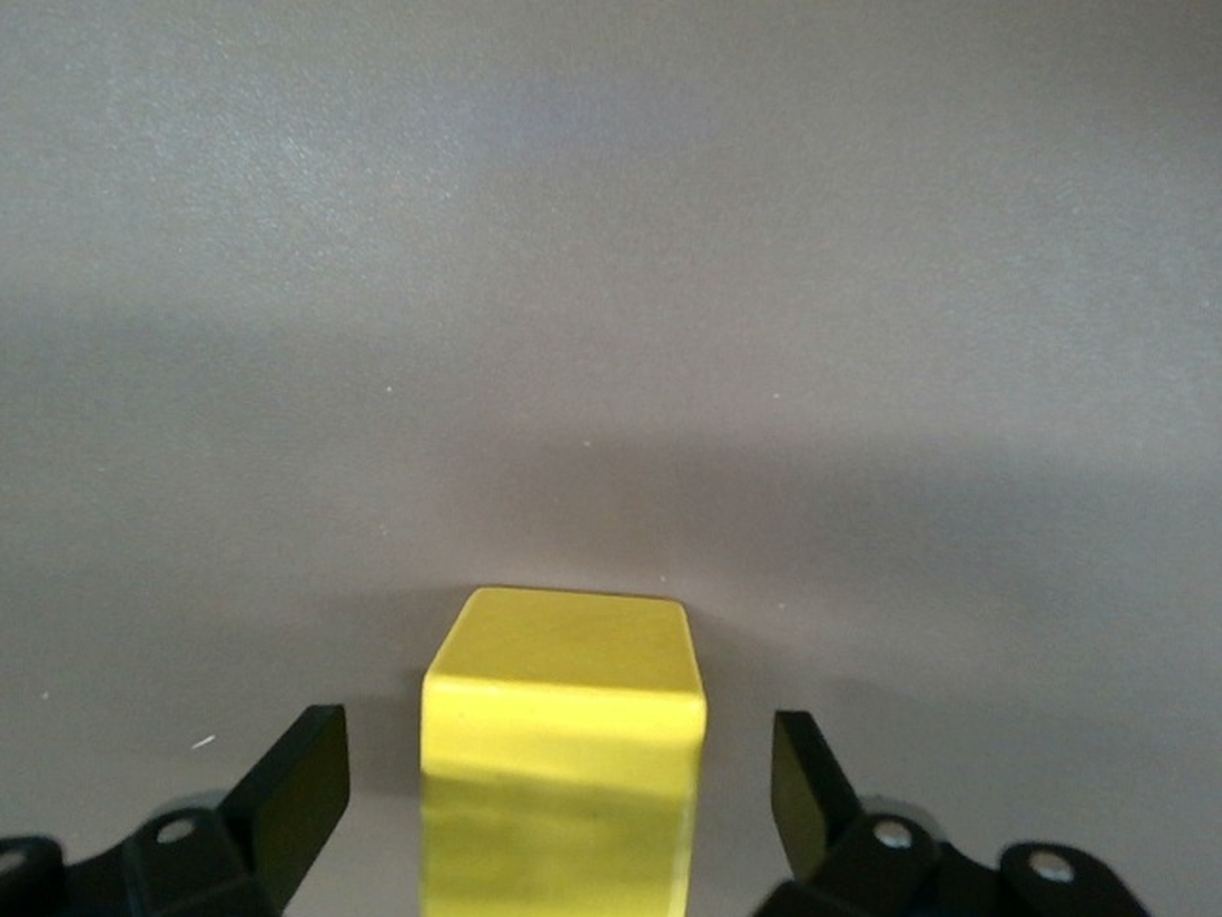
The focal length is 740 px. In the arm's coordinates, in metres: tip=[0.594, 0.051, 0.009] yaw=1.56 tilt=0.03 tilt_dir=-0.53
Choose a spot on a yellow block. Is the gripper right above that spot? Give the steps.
Yellow block: pixel (566, 755)
Spot straight below the gripper: (567, 730)
Offset right in the image ≈ 0.002 m
Offset up in the image ≈ 0.013 m (measured parallel to the ground, though from here the point appears below the landing spot)
Image right, in the arm's axes = (cos(yaw), sin(yaw)) = (cos(1.56), sin(1.56)) = (0.011, 1.000)
Image up, in the arm's axes = (-sin(yaw), cos(yaw)) = (-1.000, 0.011)
Move = offset right × image right + offset up × image up = 0.002 × (0.011, 1.000) + 0.013 × (-1.000, 0.011) = (-0.013, 0.002) m
New position = tip + move = (0.594, 0.051) + (-0.013, 0.002) = (0.581, 0.053) m
Length of the move = √((-0.013)² + 0.002²) = 0.013 m
Lined up (within 0.02 m)? 0.013 < 0.02, so yes
